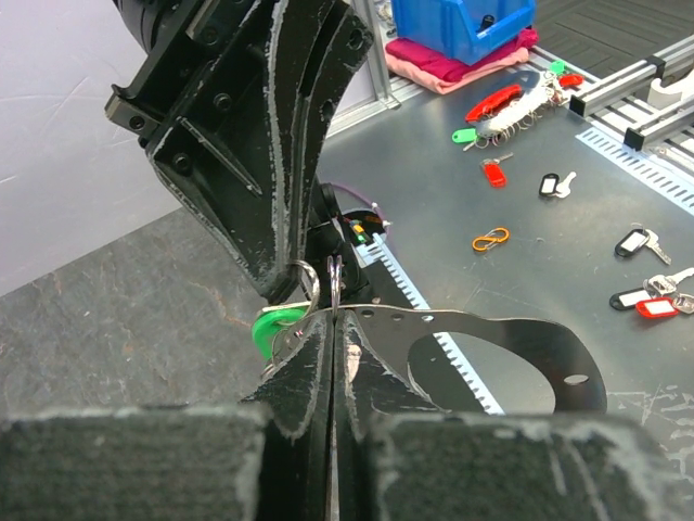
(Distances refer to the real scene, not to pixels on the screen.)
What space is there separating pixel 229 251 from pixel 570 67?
2.787 feet

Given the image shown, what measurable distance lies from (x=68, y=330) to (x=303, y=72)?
0.713m

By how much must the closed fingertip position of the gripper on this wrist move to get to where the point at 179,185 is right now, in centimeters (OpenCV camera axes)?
(-6.4, -5.0, 4.0)

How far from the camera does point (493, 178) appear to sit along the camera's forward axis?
0.692 meters

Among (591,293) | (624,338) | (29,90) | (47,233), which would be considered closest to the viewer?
(624,338)

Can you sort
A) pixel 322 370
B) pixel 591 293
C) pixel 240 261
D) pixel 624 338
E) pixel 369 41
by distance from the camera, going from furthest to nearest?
1. pixel 591 293
2. pixel 624 338
3. pixel 369 41
4. pixel 240 261
5. pixel 322 370

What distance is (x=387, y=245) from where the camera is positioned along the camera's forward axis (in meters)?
0.669

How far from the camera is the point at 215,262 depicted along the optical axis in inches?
29.15

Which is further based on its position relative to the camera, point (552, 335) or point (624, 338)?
point (624, 338)

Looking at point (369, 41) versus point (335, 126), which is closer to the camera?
point (369, 41)

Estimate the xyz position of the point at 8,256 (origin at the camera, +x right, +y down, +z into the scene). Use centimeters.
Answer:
(-60.7, -0.7, 82.3)

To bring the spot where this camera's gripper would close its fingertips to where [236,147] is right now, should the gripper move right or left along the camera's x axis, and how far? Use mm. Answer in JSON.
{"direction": "left", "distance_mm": 40}

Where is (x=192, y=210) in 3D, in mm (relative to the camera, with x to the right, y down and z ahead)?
(-60, -20, 181)

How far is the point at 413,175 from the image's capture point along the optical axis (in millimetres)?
751

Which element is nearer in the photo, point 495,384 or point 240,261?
point 240,261

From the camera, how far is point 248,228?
0.567ft

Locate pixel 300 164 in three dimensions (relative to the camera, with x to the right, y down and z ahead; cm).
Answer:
(-1.7, -3.6, 17.7)

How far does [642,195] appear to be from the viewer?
61.3 cm

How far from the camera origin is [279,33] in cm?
16.7

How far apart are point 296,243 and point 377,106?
78.2 cm

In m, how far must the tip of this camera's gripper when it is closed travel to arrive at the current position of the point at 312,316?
0.007

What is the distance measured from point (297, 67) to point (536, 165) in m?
0.602

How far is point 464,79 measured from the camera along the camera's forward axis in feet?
2.838

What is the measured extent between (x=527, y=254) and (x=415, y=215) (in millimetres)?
170

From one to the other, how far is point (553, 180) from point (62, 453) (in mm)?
712

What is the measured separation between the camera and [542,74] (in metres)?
0.822

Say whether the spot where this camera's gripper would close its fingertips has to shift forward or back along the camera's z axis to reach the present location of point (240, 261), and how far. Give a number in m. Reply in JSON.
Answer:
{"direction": "forward", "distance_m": 0.022}
